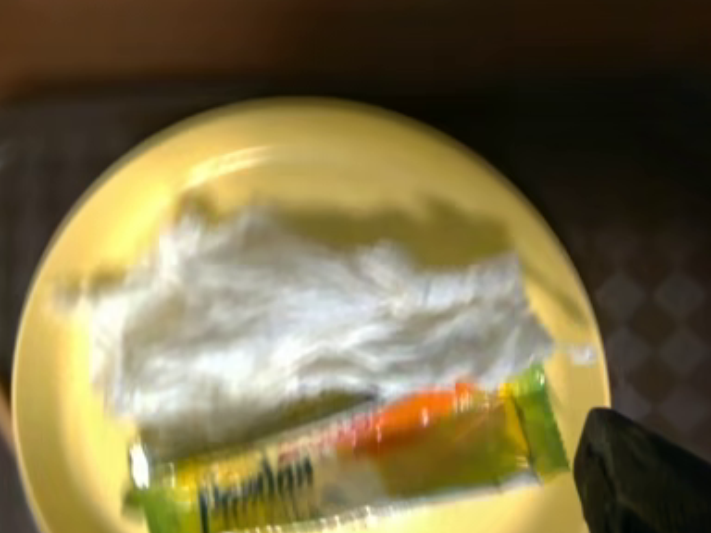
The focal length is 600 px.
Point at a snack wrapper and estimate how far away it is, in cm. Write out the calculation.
Position in the image: (456, 439)
Edge pixels: (335, 420), (356, 518)
Size in the image = √((356 − 335)² + (518 − 420)²) = 100 px
True size ≈ 2.9 cm
Distance = focal length × true size ÷ size in the image = 600 × 2.9 ÷ 100 = 17.4 cm
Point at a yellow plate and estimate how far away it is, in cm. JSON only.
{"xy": [358, 171], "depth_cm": 19.8}
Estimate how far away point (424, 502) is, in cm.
18.1
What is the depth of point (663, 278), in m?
0.190
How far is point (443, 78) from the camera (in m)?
0.205
